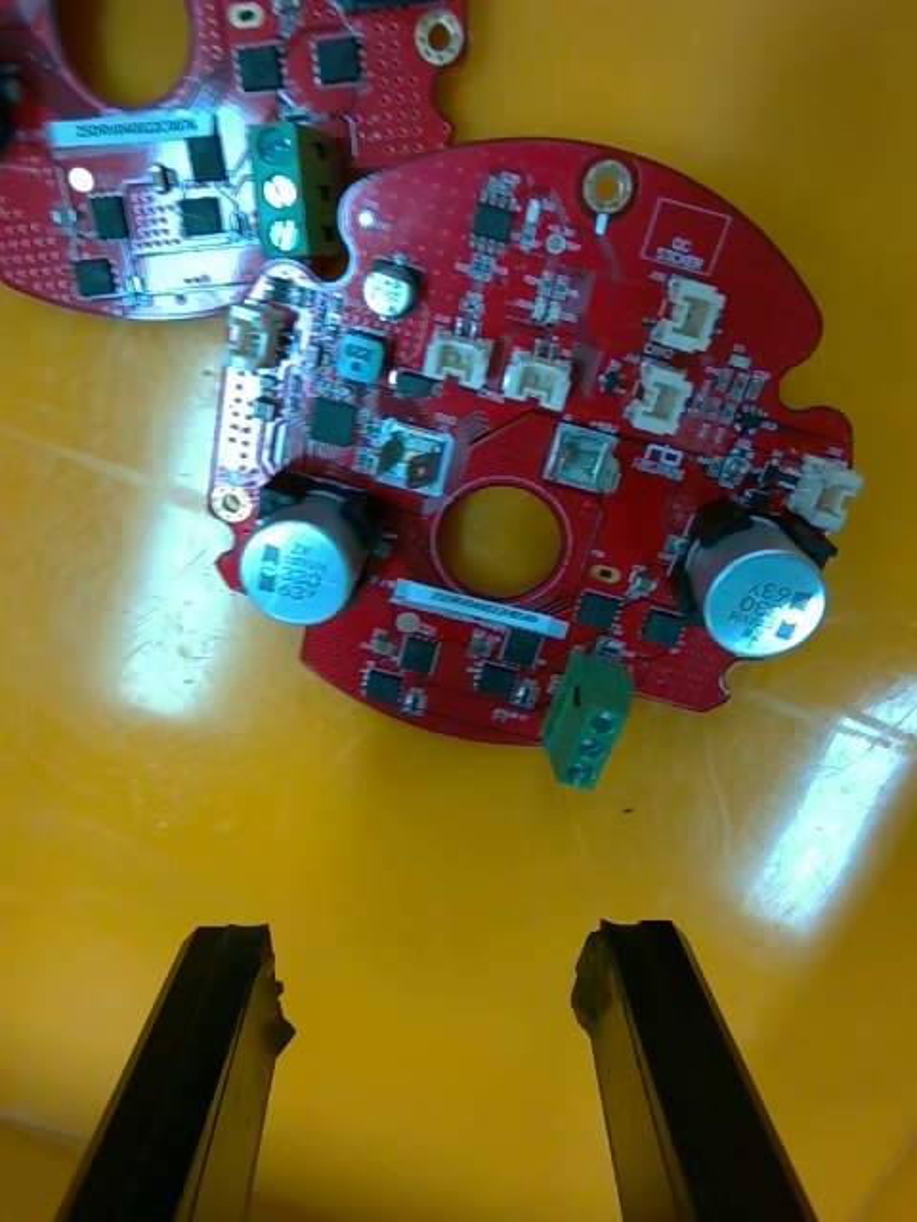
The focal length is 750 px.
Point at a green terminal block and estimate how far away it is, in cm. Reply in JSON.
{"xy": [591, 707], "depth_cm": 11.2}
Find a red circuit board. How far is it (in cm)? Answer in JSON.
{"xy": [46, 197], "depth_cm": 10.8}
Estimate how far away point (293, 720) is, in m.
0.13
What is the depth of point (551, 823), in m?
0.14
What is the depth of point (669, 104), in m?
0.10
